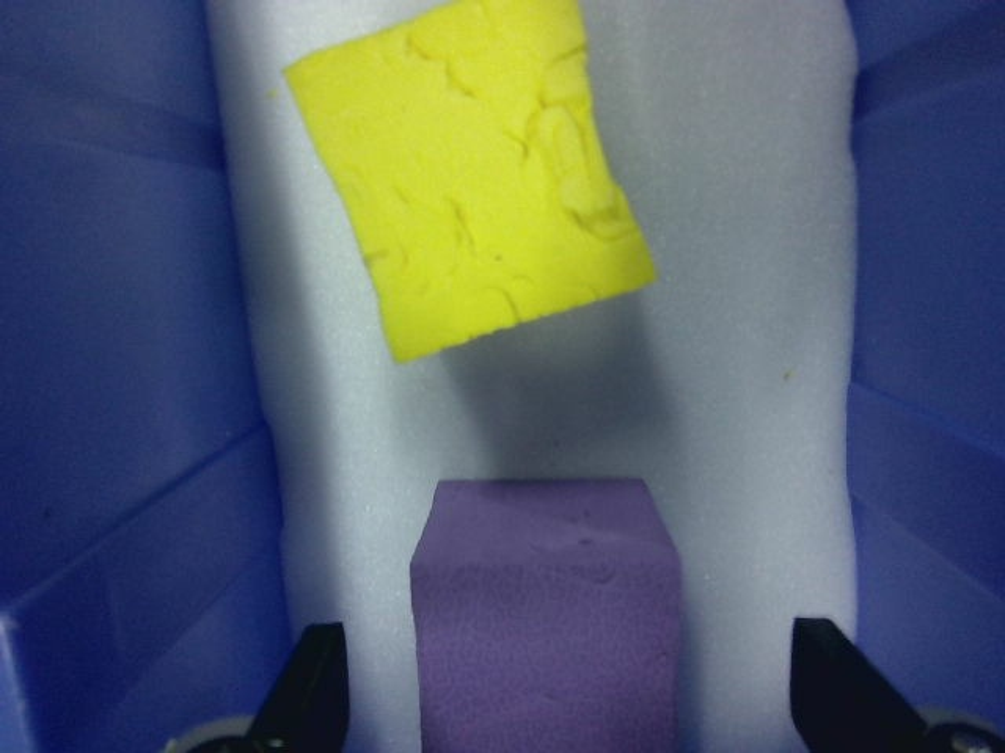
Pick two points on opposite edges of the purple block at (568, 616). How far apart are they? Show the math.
True span ≈ 5.8 cm
Edges: (415, 616), (682, 616)
Apparent span = 682 - 415 = 267 px
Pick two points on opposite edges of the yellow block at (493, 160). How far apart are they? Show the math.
True span ≈ 5.0 cm
Edges: (346, 207), (595, 129)
Apparent span = sqrt((595 - 346)^2 + (207 - 129)^2) = 261 px
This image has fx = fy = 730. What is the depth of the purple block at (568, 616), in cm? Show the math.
Depth = focal length * true span / apparent span = 730 * 5.8 / 267 = 15.9 cm
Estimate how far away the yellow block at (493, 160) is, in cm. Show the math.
Depth = focal length * true span / apparent span = 730 * 5.0 / 261 = 14.0 cm
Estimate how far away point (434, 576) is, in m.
0.16
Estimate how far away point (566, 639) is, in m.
0.16
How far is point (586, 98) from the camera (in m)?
0.14
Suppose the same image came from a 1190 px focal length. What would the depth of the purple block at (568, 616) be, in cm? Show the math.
Depth = focal length * true span / apparent span = 1190 * 5.8 / 267 = 25.9 cm
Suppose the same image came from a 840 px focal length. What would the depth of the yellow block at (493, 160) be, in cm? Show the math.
Depth = focal length * true span / apparent span = 840 * 5.0 / 261 = 16.1 cm
